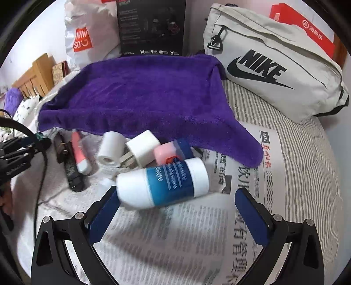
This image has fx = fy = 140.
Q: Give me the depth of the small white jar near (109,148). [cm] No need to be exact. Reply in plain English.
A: Looking through the camera, the small white jar near (109,148) is about 13 centimetres away.
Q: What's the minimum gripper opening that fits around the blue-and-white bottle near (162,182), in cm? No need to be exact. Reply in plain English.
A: The estimated width of the blue-and-white bottle near (162,182) is 4 centimetres.
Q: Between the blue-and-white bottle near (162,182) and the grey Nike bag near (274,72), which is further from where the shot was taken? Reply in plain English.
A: Looking at the grey Nike bag near (274,72) and the blue-and-white bottle near (162,182), the one further back is the grey Nike bag.
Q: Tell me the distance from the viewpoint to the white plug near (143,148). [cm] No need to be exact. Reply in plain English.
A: The white plug near (143,148) appears at a camera distance of 13 centimetres.
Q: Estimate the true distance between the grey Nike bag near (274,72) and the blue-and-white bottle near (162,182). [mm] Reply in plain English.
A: In the real scene, the grey Nike bag near (274,72) and the blue-and-white bottle near (162,182) are separated by 269 millimetres, point to point.
